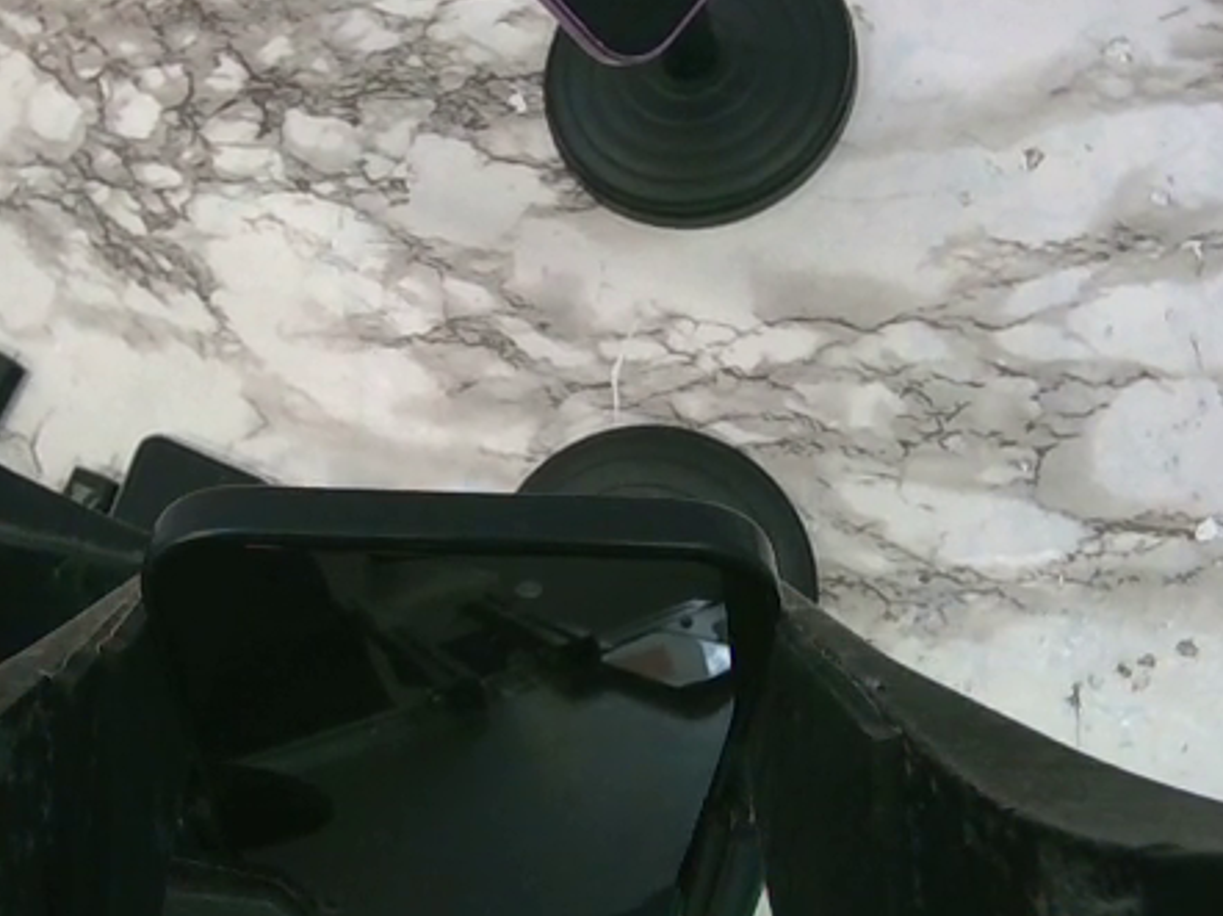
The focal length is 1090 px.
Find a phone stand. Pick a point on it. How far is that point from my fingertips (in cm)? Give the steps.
Where the fingertips would meet: pixel (463, 604), depth: about 14.9 cm
Phone stand: pixel (698, 136), depth: about 38.1 cm
Forward = object depth - fingertip depth = 38.1 - 14.9 = 23.2 cm
Right of the fingertips: about 7.3 cm
Down from the fingertips: about -13.4 cm
Total distance = sqrt(forward^2 + right^2 + down^2) = sqrt(23.2^2 + 7.3^2 + (-13.4)^2) = 27.8 cm
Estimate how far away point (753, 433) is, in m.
0.376
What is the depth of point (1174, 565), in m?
0.335
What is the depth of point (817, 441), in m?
0.370
